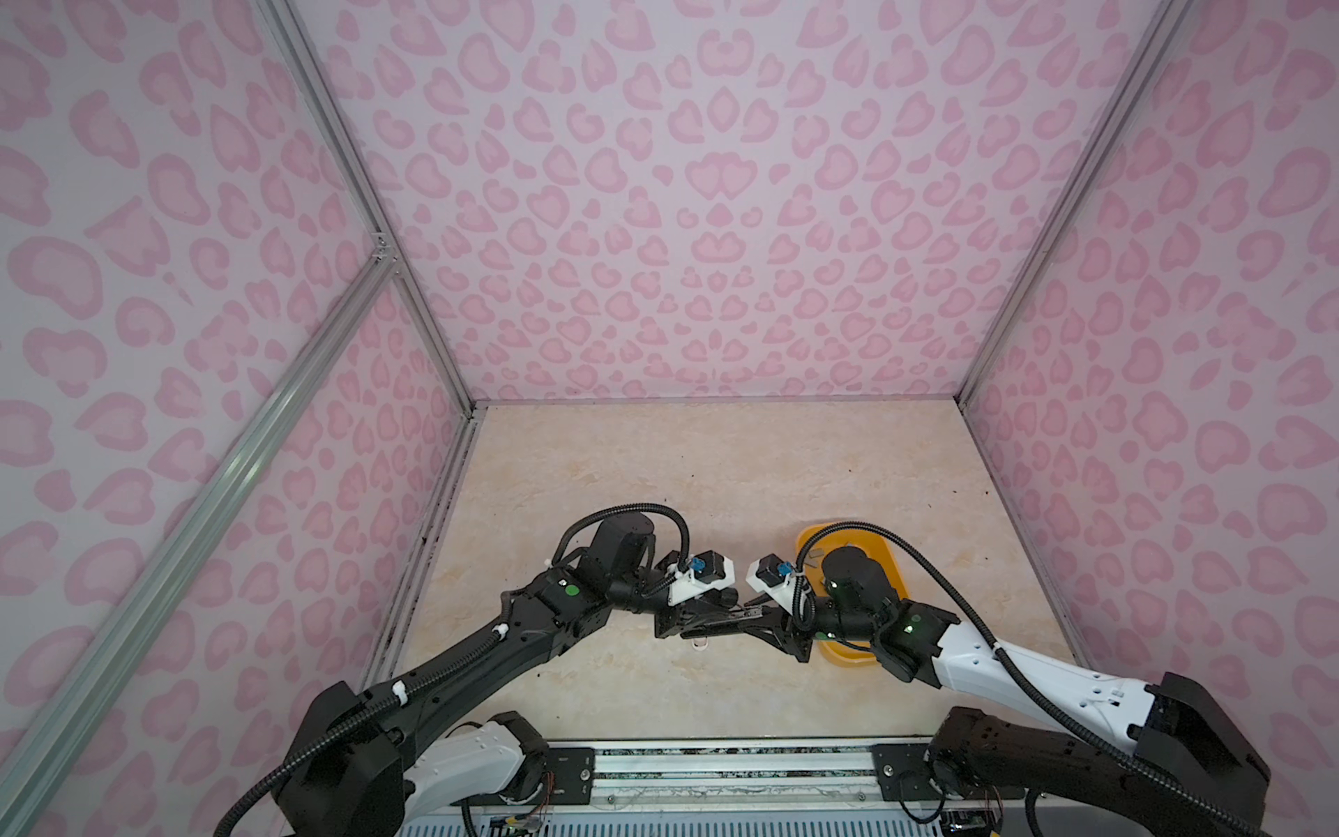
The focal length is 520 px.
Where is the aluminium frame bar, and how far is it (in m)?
(264, 426), 0.660 m
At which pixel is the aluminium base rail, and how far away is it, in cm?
(671, 789), 74.1 cm
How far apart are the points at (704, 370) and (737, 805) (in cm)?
83.0
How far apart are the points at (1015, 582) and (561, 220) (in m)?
1.051
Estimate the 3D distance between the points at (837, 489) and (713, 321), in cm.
43.7
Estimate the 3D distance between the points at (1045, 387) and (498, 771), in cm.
111.7
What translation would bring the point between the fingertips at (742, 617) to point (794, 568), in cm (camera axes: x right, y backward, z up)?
5.6, 10.5, 9.8
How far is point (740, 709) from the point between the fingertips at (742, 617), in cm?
16.1
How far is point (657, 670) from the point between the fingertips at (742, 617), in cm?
18.6
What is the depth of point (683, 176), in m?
0.894
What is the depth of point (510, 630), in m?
0.520
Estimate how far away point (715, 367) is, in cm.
120.1
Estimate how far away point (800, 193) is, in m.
0.913
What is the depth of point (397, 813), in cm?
43.4
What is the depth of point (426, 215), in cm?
92.9
